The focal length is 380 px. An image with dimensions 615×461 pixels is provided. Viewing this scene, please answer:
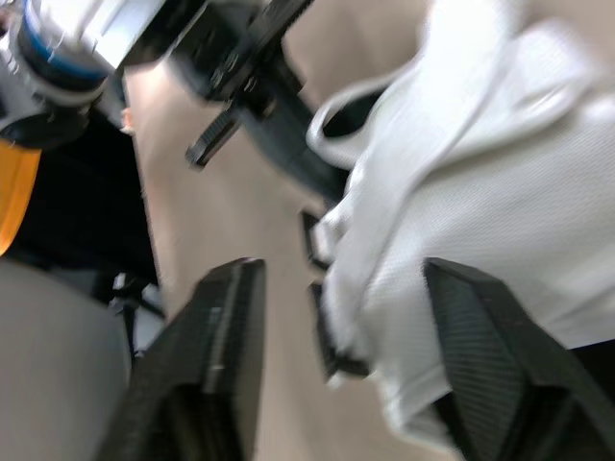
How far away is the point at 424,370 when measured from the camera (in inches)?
4.14

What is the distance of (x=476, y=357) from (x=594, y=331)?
4.1 centimetres

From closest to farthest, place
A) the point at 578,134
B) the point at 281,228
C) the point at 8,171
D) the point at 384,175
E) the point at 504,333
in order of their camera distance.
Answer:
the point at 504,333 → the point at 578,134 → the point at 384,175 → the point at 281,228 → the point at 8,171

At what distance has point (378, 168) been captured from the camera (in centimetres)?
12.2

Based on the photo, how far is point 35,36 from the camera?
22.3 centimetres

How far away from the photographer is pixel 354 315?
0.109m

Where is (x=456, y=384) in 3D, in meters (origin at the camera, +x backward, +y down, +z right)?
(-0.082, 0.033, 0.032)

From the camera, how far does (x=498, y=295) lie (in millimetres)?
77

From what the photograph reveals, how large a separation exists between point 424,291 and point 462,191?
31 millimetres

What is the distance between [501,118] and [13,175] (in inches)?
26.73

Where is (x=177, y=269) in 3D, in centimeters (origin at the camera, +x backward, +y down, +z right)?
(-26.9, 2.6, -9.6)

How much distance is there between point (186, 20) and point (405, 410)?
166 mm

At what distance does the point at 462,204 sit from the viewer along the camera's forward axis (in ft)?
0.356

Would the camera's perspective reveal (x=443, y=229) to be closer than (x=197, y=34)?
Yes

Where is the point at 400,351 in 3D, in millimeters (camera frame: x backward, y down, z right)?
(-107, 34, 26)

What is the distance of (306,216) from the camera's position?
0.535ft

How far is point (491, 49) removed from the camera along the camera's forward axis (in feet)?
0.362

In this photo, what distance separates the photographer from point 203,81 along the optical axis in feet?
0.536

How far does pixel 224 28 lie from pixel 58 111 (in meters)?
0.193

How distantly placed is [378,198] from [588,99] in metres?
0.060

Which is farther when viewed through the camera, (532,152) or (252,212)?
(252,212)

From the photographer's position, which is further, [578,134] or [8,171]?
[8,171]

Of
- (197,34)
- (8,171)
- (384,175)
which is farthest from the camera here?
(8,171)
